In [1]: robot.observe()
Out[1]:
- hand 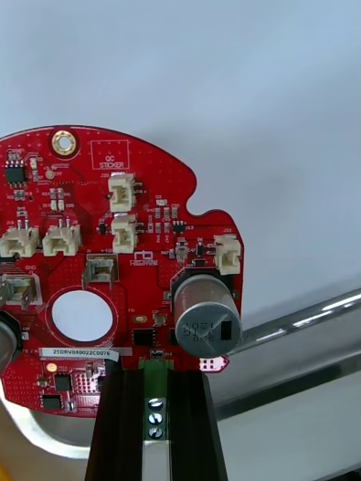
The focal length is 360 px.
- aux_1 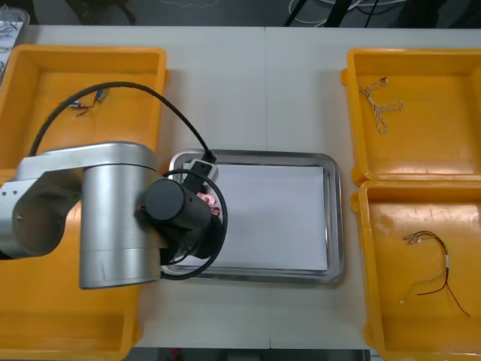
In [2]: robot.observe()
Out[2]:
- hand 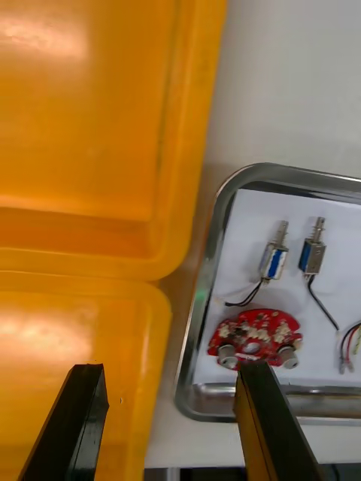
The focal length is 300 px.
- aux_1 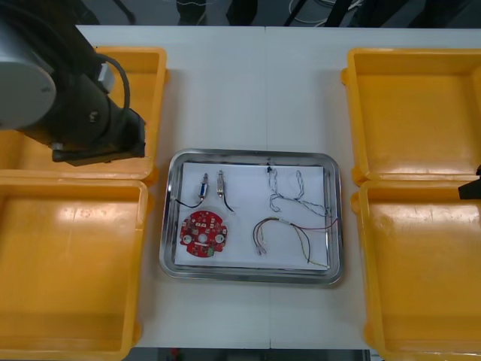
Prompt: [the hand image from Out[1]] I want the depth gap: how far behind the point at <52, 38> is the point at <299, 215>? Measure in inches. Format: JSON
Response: {"answer_in": 1.9}

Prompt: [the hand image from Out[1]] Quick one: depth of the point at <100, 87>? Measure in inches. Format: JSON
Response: {"answer_in": 5.9}

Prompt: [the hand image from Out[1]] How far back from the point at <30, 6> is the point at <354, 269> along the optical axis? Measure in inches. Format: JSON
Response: {"answer_in": 2.9}

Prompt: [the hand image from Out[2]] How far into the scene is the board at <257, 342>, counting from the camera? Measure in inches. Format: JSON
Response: {"answer_in": 11.4}

